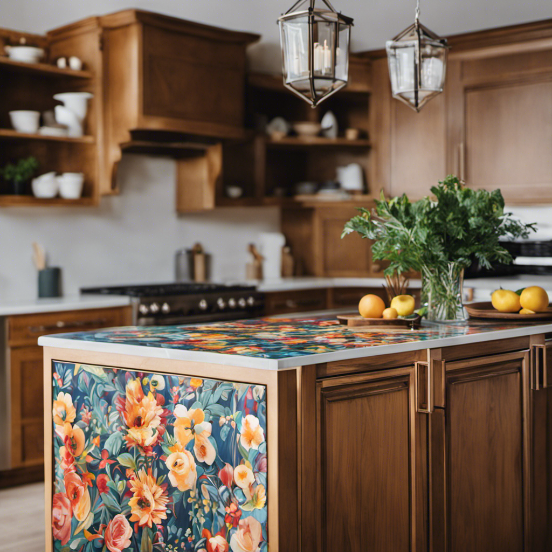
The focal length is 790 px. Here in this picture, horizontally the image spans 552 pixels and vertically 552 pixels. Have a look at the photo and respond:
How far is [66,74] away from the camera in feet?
14.3

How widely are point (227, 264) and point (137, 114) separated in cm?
150

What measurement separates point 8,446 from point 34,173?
155cm

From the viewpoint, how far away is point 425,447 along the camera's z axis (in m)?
2.25

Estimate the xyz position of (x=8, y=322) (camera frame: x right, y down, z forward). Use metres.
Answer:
(-1.28, 0.22, 3.78)

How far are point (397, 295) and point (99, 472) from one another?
1.18m

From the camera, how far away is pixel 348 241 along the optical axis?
559cm

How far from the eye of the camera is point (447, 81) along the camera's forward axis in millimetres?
5191

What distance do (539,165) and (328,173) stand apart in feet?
5.42

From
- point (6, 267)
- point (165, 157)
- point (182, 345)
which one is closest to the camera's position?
point (182, 345)

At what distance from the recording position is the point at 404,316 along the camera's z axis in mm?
2656

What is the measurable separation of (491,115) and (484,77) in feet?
0.79

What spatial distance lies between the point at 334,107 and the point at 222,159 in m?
1.16

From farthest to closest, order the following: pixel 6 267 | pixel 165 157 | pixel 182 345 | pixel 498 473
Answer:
1. pixel 165 157
2. pixel 6 267
3. pixel 498 473
4. pixel 182 345

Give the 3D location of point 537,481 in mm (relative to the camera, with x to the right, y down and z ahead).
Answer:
(889, 699, 2682)

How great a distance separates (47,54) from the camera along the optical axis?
4.55 m

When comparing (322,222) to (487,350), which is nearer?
(487,350)

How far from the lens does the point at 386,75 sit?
5.42 metres

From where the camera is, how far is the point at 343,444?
2.02 metres

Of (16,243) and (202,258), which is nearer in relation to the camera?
(16,243)

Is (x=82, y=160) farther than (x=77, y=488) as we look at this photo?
Yes

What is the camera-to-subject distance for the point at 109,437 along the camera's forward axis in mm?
2213

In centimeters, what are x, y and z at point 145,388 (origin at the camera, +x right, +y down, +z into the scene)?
(-35, 30, 213)
